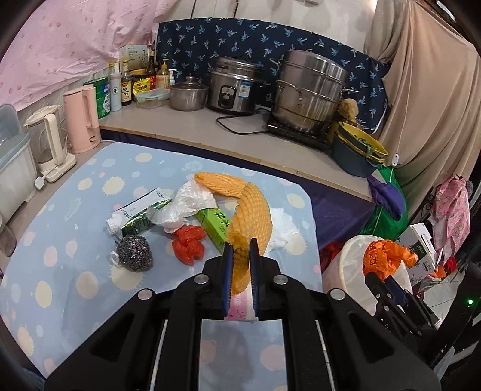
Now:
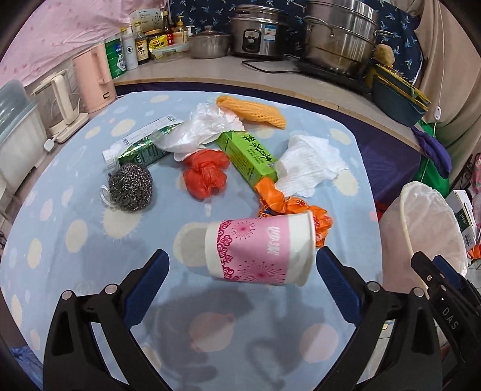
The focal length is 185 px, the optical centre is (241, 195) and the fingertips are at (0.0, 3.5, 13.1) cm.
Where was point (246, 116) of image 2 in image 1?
[218, 192]
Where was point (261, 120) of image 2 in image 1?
[230, 195]
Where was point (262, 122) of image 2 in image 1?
[231, 196]
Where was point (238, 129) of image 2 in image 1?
[212, 206]
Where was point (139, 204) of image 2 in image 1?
[142, 266]
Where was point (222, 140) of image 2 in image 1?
[199, 215]
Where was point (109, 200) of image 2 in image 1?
[117, 262]
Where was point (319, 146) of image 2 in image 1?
[275, 216]
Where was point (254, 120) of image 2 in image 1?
[224, 195]
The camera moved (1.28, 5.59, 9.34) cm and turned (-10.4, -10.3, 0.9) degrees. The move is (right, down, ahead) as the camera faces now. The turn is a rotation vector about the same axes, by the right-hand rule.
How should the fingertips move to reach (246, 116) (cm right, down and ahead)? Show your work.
Same point in image 1: (218, 192)
Lens distortion: too large to triangulate
Estimated depth ≈ 29.2 cm
Right of the camera ≈ 1.0 cm
Down from the camera ≈ -13.2 cm
From the fingertips = (right, down, depth) − fingertips = (1.0, -13.2, 29.2) − (0.0, 3.5, 13.1) = (1.0, -16.7, 16.1) cm
Would closing now pinch that exact spot? no
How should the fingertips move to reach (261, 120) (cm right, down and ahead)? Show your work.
Same point in image 1: (230, 195)
Lens distortion: too large to triangulate
Estimated depth ≈ 30.0 cm
Right of the camera ≈ 3.6 cm
Down from the camera ≈ -13.0 cm
From the fingertips = (right, down, depth) − fingertips = (3.6, -13.0, 30.0) − (0.0, 3.5, 13.1) = (3.6, -16.5, 16.9) cm
Would closing now pinch that exact spot? no
